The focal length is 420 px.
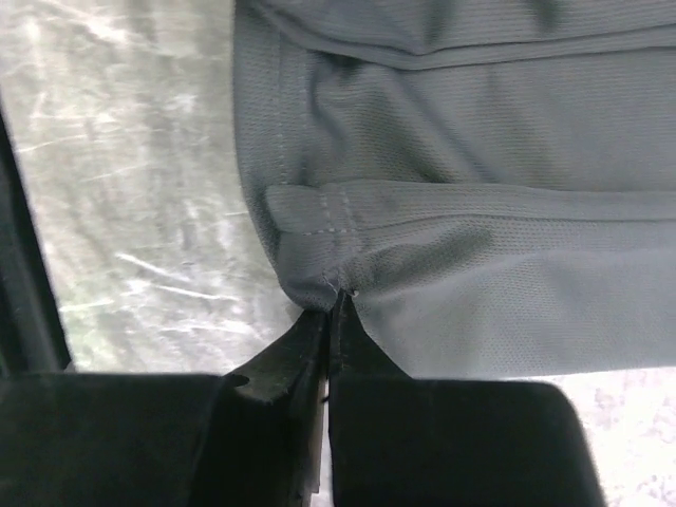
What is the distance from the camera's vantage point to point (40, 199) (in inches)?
4.91

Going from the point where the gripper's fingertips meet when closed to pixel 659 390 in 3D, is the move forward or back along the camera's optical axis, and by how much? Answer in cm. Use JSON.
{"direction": "forward", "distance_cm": 3.8}

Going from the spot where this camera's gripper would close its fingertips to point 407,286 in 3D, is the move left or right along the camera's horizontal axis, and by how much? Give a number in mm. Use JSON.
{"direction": "right", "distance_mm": 26}

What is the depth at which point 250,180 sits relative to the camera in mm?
122

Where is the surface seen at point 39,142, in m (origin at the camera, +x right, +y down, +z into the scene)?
(-0.087, -0.031, 0.117)

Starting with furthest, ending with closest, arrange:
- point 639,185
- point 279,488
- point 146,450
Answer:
point 639,185 → point 279,488 → point 146,450

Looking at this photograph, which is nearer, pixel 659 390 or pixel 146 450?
pixel 146 450

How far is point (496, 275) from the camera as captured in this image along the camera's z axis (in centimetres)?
14.3

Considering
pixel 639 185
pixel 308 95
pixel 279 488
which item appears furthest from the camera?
pixel 639 185

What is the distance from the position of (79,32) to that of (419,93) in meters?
0.091

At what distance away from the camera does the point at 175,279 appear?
0.141 metres

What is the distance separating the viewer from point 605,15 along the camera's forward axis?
0.358ft

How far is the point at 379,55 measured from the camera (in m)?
0.111

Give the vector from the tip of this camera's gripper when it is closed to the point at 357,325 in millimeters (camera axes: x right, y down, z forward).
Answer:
(8, 1, -40)

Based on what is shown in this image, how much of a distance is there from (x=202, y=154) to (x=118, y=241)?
1.63 inches

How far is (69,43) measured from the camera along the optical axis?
10.6 centimetres

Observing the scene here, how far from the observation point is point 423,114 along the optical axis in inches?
4.71

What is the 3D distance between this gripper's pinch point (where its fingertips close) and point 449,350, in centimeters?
4.9

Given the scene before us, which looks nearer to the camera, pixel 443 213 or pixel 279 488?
pixel 279 488

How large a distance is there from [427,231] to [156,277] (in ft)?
0.300

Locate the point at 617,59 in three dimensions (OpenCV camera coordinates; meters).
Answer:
(0.077, -0.055, 0.117)

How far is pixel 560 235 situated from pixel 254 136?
0.331 ft

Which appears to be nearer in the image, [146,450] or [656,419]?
[146,450]

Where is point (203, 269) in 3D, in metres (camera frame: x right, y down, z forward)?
(-0.048, 0.006, 0.140)

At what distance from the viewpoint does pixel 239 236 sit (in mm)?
135

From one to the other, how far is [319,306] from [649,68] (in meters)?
0.119

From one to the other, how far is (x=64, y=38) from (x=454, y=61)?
0.336 ft
